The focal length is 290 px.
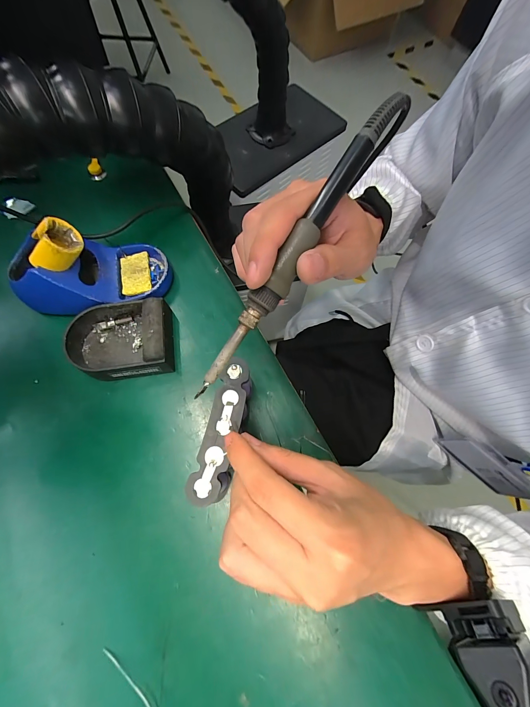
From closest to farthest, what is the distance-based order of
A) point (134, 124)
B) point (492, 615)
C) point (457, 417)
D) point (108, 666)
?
point (492, 615) < point (108, 666) < point (134, 124) < point (457, 417)

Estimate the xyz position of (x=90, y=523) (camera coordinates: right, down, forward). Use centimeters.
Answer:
(-15.8, 15.5, 26.3)

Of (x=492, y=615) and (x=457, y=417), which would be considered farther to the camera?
(x=457, y=417)

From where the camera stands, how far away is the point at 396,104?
164 mm

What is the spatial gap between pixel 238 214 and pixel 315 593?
82.3cm

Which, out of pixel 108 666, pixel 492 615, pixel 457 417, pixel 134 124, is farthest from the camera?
pixel 457 417

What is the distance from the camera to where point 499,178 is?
0.226 m

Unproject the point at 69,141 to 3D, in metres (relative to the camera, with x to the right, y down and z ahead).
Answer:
(-0.196, -0.213, 0.291)

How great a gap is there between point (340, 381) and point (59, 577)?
0.350 metres

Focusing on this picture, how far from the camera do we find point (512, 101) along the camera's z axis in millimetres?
191

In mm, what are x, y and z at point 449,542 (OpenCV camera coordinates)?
(129, 132, 201)

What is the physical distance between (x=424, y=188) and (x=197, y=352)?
307 millimetres

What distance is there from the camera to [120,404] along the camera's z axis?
0.300 m

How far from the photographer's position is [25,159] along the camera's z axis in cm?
28.2

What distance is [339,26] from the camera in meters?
1.669

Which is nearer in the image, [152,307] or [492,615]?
[492,615]

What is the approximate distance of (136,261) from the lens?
0.344 meters

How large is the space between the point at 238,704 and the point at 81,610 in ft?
0.474

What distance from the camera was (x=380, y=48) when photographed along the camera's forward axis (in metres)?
1.959

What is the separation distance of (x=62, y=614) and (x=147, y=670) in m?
0.082

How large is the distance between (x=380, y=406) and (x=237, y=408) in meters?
0.230

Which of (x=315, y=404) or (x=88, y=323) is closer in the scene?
(x=88, y=323)

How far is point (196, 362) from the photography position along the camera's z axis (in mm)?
314
